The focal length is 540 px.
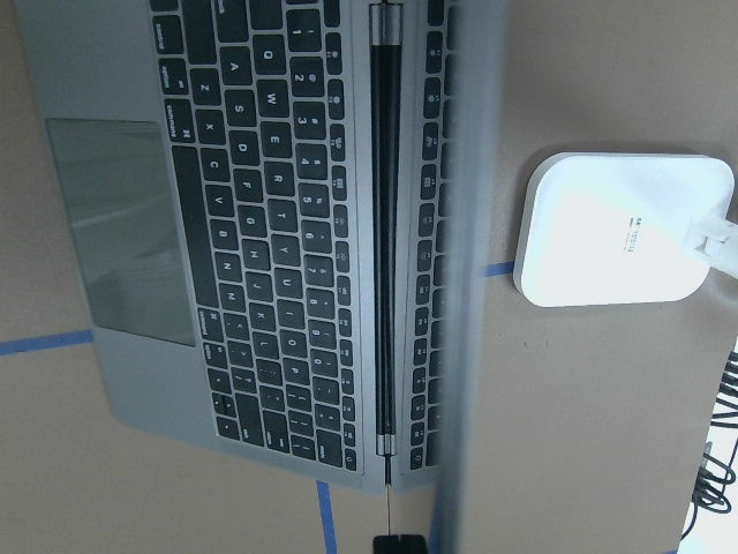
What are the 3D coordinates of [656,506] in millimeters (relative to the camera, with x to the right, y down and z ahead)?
(313, 247, 581)

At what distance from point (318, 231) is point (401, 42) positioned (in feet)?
0.321

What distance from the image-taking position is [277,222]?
0.926 feet

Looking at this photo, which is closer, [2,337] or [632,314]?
[2,337]

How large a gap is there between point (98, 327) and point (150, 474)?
137 millimetres

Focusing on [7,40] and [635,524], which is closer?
[7,40]

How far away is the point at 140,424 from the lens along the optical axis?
1.334 feet

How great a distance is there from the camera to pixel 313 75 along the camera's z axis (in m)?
0.246

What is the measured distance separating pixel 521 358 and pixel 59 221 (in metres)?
0.366

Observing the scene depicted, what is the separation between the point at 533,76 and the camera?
0.367m

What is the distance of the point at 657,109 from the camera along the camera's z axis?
395 millimetres

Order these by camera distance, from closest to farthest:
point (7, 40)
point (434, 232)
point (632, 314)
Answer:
point (434, 232)
point (7, 40)
point (632, 314)

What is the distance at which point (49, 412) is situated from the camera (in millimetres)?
390

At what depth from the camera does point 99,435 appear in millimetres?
406

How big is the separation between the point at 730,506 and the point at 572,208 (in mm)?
510

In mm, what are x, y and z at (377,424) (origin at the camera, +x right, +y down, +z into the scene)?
(5, 86, 316)

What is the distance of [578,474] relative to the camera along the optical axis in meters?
0.536

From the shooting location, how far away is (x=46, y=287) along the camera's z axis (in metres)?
0.354

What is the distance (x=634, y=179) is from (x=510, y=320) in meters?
0.142

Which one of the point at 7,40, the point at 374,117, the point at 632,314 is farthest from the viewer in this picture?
the point at 632,314

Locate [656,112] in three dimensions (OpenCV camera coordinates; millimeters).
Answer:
(213, -124, 396)

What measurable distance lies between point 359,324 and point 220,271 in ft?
0.289

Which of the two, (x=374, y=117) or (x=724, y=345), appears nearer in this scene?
(x=374, y=117)
